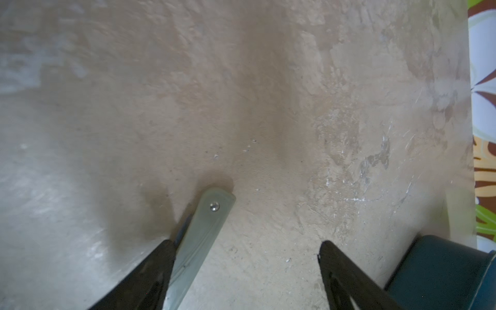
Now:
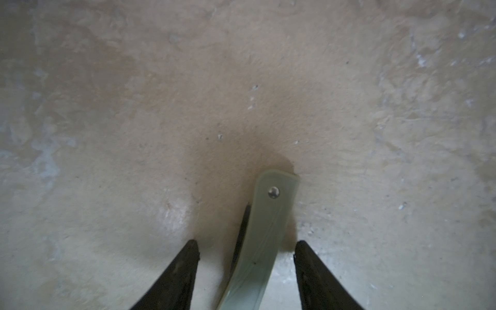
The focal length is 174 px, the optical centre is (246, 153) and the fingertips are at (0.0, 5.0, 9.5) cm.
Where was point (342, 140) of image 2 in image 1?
[279, 202]
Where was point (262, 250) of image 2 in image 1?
[193, 255]
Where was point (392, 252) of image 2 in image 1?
[270, 291]
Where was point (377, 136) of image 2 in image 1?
[295, 210]
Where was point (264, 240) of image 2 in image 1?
[197, 246]
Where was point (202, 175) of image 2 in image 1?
[185, 176]
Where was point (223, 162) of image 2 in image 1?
[207, 175]
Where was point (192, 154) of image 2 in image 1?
[188, 155]
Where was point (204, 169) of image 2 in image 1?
[190, 172]
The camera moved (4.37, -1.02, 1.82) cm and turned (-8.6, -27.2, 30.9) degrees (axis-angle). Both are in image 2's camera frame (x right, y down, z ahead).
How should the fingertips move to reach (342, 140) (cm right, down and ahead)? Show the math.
Match in image 1: (279, 202)
Lens distortion: small
Corrected for the turn = (279, 202) rotated by (8.6, 27.2, -30.9) degrees = (396, 130)
Shift in x = 396 - 342 = 54 px
Pixels from centre = 396 - 246 = 150 px
Depth = (focal length * move right - pixels from centre * move ahead) / shift = (174 * 4.37 - 150 * 1.82) / 54 = (760.38 - 273) / 54 = 487.38 / 54 = 9.0 cm
Right of the camera = (x - centre x) * depth / focal length = (342 - 246) * 9.0 / 174 = 5.0 cm
Down from the camera = (y - centre y) * depth / focal length = (140 - 153) * 9.0 / 174 = -0.7 cm
Offset = (right, down, depth) - fingertips = (5.0, -0.7, 9.0) - (0.0, 5.0, 9.5) = (5.0, -5.7, -0.5) cm
Between the fingers? no
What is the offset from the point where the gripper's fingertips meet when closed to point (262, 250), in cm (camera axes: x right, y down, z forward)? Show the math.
Match in image 1: (193, 255)
Lens distortion: small
Corrected for the turn = (193, 255) rotated by (8.6, 27.2, -30.9) degrees = (326, 217)
Shift in x = 326 - 262 = 64 px
Pixels from centre = 326 - 246 = 80 px
Depth = (focal length * move right - pixels from centre * move ahead) / shift = (174 * 4.37 - 80 * 1.82) / 64 = (760.38 - 145.6) / 64 = 614.78 / 64 = 9.6 cm
Right of the camera ~ 0.9 cm
Down from the camera ~ 5.0 cm
Offset = (right, down, depth) - fingertips = (0.9, 5.0, 9.6) - (0.0, 5.0, 9.5) = (0.9, 0.0, 0.1) cm
Between the fingers? yes
